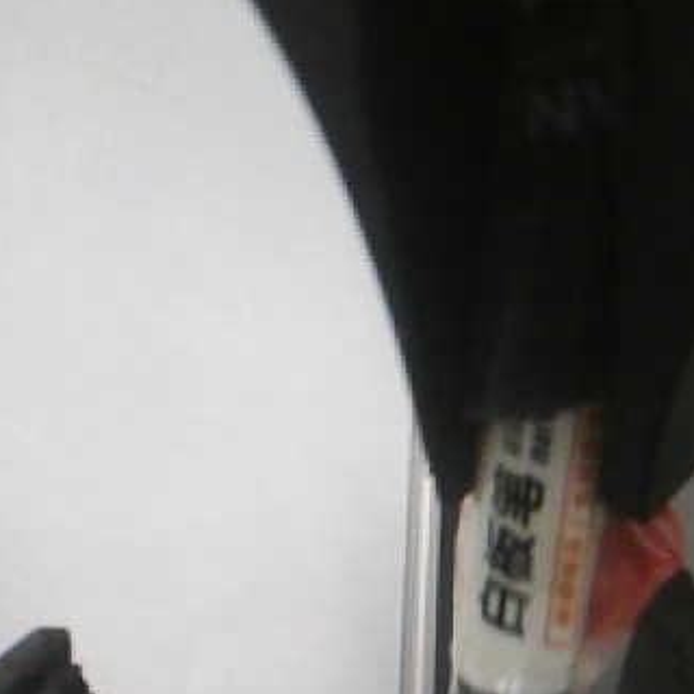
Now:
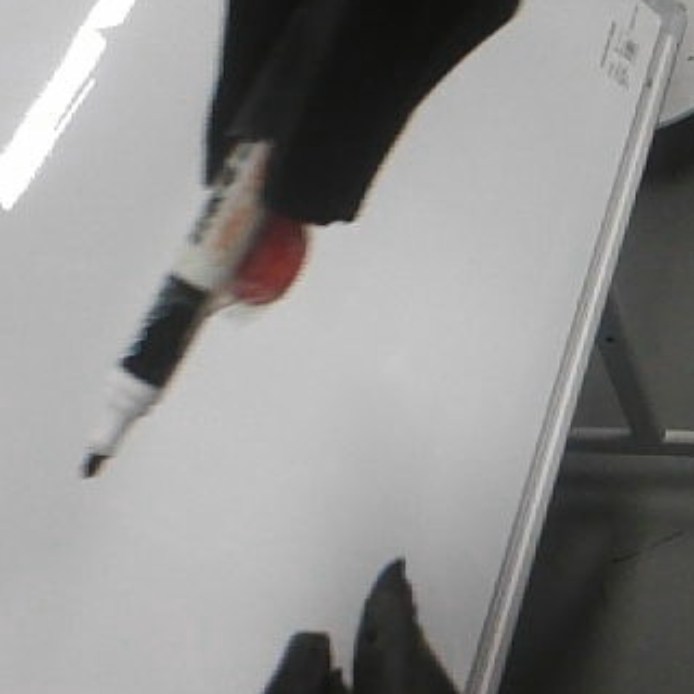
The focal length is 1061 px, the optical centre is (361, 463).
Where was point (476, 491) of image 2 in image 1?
[354, 553]
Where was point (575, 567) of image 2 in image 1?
hidden
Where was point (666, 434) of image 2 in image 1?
hidden
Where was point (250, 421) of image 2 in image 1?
[48, 570]
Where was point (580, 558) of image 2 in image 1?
hidden
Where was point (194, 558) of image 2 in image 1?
out of view
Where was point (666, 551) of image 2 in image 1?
hidden
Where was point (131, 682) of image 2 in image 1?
out of view
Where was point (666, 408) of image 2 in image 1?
hidden
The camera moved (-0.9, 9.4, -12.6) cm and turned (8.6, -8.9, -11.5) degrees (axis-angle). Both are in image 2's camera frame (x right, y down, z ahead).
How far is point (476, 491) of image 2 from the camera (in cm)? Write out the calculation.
In image 1: (354, 553)
Lens distortion: small
Corrected for the turn = (354, 553) rotated by (-8.6, 8.9, 11.5) degrees = (486, 731)
Shift in y = 731 - 491 = 240 px
Pixels from centre = 731 - 463 = 268 px
Depth = (focal length * move down - pixels from centre * move ahead) / shift = (1061 * 9.4 - 268 * (-12.6)) / 240 = (9973.4 - (-3376.8)) / 240 = 13350.2 / 240 = 55.6 cm
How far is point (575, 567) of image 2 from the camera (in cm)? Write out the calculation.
In image 1: hidden, so can't triangulate
Depth by eye: about 136.2 cm
